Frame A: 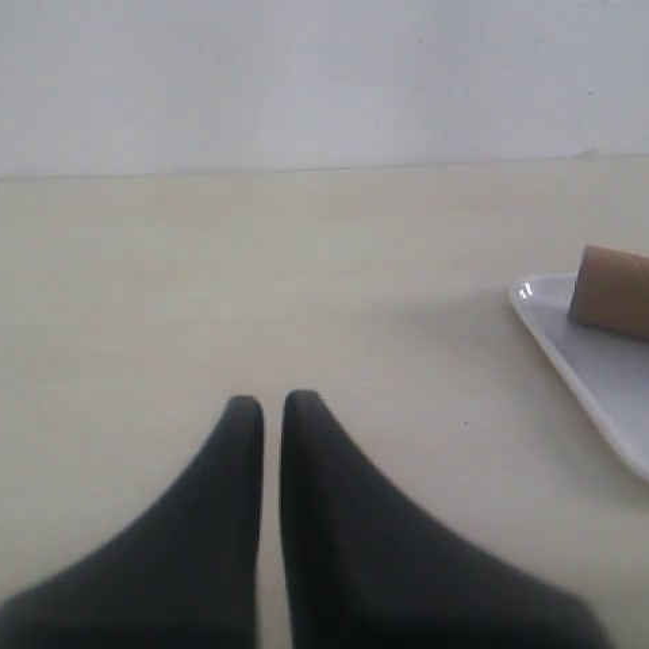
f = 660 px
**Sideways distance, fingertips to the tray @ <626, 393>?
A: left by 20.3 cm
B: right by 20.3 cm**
B

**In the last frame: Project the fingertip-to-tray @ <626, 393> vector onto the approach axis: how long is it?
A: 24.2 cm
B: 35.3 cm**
A

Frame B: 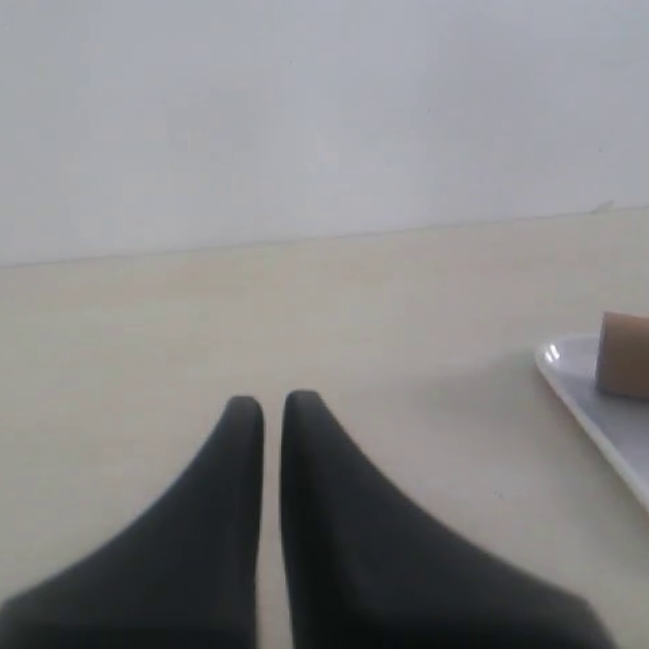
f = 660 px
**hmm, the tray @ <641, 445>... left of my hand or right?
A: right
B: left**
A

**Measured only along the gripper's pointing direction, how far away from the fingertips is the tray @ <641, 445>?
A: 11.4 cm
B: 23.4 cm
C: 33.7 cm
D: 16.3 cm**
B

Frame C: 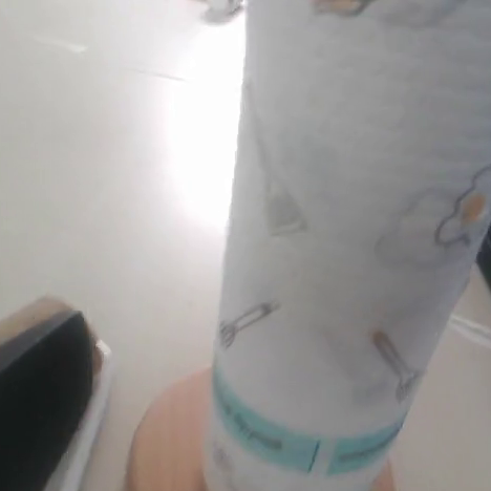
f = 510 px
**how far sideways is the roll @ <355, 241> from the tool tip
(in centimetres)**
right by 1.2 cm

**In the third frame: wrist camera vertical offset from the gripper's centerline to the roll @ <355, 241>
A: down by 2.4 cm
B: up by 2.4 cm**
B

